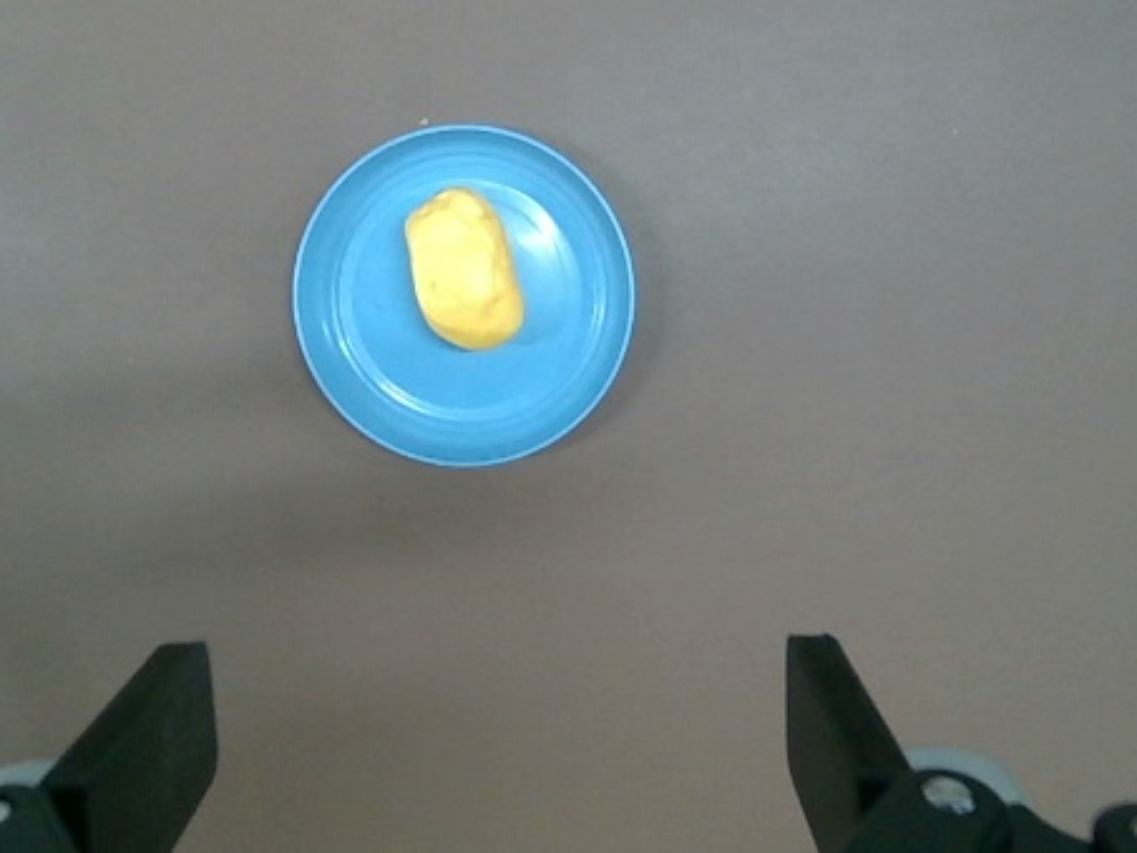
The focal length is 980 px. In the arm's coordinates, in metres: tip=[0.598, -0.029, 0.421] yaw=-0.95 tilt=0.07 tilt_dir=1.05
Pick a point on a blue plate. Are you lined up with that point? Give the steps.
Blue plate: at (443, 403)
Going straight down, the gripper lands at: (561, 365)
Offset right in the picture: about -0.070 m
Offset up in the picture: about -0.021 m
Picture right, in the arm's axes = (cos(yaw), sin(yaw)) = (cos(-0.95), sin(-0.95)) = (0.582, -0.813)
Picture up, in the arm's axes = (-sin(yaw), cos(yaw)) = (0.813, 0.582)
Move = offset right * picture right + offset up * picture up = -0.070 * (0.582, -0.813) + (-0.021) * (0.813, 0.582) = (-0.058, 0.045) m
Target = tip + move = (0.598, -0.029) + (-0.058, 0.045) = (0.540, 0.016) m
Length of the move = sqrt((-0.058)^2 + 0.045^2) = 0.073 m
Lined up (within 0.02 m)? 0.073 >= 0.02, so no
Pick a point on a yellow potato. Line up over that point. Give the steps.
Yellow potato: at (466, 283)
Going straight down, the gripper lands at: (561, 365)
Offset right in the picture: about -0.051 m
Offset up in the picture: about 0.051 m
Picture right, in the arm's axes = (cos(yaw), sin(yaw)) = (cos(-0.95), sin(-0.95)) = (0.582, -0.813)
Picture up, in the arm's axes = (-sin(yaw), cos(yaw)) = (0.813, 0.582)
Move = offset right * picture right + offset up * picture up = -0.051 * (0.582, -0.813) + 0.051 * (0.813, 0.582) = (0.012, 0.071) m
Target = tip + move = (0.598, -0.029) + (0.012, 0.071) = (0.610, 0.042) m
Length of the move = sqrt(0.012^2 + 0.071^2) = 0.072 m
Lined up before moving (within 0.02 m)? 0.072 >= 0.02, so no
